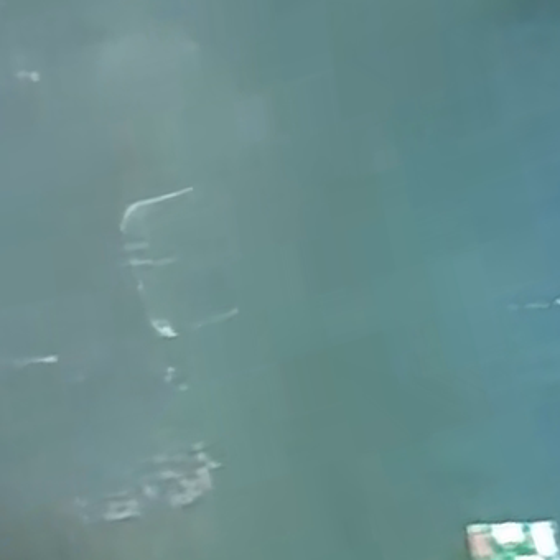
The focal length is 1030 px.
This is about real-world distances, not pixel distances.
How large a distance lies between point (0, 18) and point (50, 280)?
4.61 inches

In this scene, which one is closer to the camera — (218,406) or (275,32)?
(218,406)

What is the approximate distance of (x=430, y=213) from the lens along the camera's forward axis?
0.410 metres

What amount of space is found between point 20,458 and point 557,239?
0.721 feet

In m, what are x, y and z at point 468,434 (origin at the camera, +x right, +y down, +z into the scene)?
(0.066, 0.054, 0.385)

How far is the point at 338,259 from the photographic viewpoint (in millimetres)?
400

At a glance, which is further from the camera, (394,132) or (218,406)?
(394,132)

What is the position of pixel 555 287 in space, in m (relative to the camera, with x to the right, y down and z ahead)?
(0.104, 0.002, 0.410)

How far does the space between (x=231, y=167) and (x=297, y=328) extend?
68 mm

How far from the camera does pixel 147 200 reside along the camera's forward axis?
1.289 feet

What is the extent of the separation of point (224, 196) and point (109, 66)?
0.073 m

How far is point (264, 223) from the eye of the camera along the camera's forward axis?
1.305ft

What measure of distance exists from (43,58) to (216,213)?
0.095 metres

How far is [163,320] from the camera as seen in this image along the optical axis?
37.9 cm

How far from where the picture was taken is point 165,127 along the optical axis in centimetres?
40.4

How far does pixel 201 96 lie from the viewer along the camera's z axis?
412 mm

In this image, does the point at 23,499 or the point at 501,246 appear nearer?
the point at 23,499

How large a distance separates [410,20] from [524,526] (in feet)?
0.652

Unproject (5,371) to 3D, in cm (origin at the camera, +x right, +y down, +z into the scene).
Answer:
(-9.7, 3.3, 36.2)

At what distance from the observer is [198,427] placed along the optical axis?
369 millimetres

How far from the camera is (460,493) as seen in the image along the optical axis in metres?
0.378
